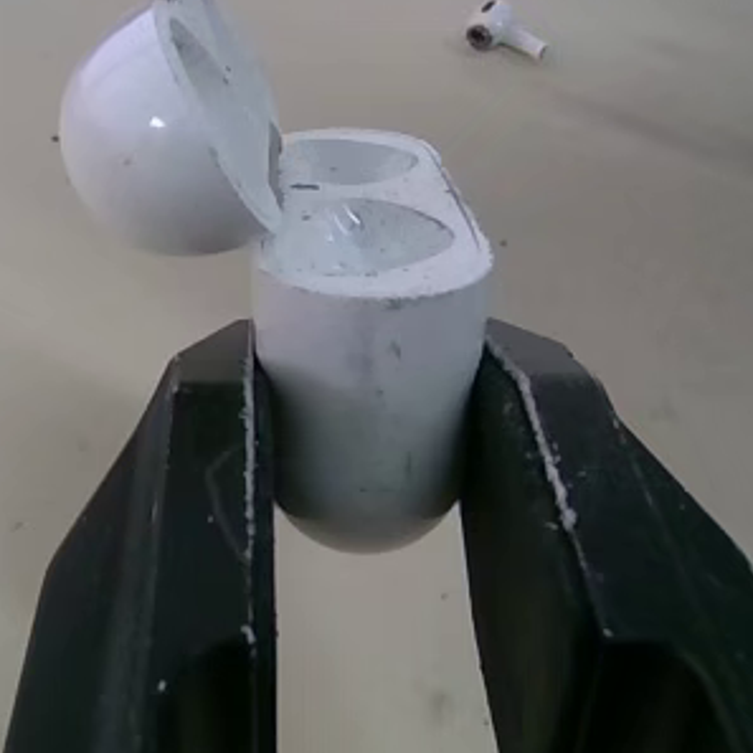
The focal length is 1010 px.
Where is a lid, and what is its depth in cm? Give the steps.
Pixel: (168, 130)
Opposite edges: (109, 37), (242, 244)
Size in pixels = sqrt((242 - 109)**2 + (244 - 37)**2) = 246 px
Real size ~ 1.8 cm
Distance = focal length * real size / size in pixels = 1010 * 1.8 / 246 = 7.4 cm
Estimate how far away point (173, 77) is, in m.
0.071
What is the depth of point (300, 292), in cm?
7.5
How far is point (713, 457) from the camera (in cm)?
18.1
